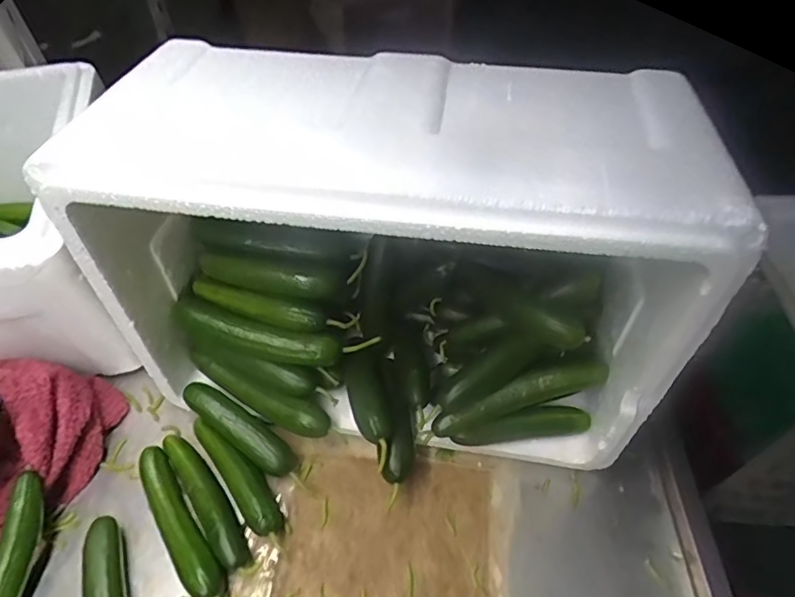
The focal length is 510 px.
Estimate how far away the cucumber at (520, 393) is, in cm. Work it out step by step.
Edge pixels: (431, 427), (607, 366)
Physical span ~ 16.3 cm
Span in the image = sqrt((607 - 431)**2 + (427 - 366)**2) = 186 px
Depth = focal length * physical span / span in the image = 510 * 16.3 / 186 = 44.7 cm
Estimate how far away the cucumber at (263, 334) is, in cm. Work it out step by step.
Edge pixels: (172, 312), (339, 358)
Physical span ~ 15.9 cm
Span in the image = sqrt((339 - 172)**2 + (358 - 312)**2) = 173 px
Depth = focal length * physical span / span in the image = 510 * 15.9 / 173 = 46.9 cm
